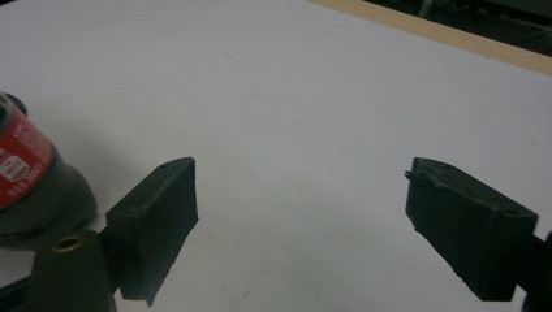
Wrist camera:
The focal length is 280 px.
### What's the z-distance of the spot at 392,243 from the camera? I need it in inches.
8.0 inches

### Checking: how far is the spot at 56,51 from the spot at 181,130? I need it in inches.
8.6 inches

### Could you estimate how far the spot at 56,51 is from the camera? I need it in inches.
13.5 inches

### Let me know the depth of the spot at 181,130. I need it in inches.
10.5 inches

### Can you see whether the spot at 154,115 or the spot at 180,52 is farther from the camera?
The spot at 180,52

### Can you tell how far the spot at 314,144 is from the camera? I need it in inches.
10.1 inches

